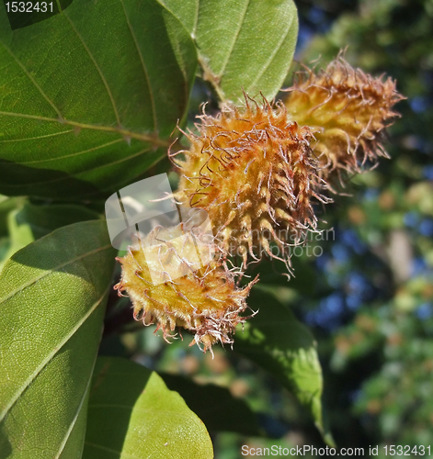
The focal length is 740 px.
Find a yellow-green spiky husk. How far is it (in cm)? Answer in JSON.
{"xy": [185, 293], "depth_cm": 11.0}
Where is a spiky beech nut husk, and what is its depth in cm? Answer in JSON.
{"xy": [253, 178], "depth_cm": 11.1}
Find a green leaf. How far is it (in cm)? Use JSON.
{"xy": [283, 351], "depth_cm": 14.7}
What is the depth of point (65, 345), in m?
0.107
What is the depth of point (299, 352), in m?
0.146
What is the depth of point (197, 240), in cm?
11.3
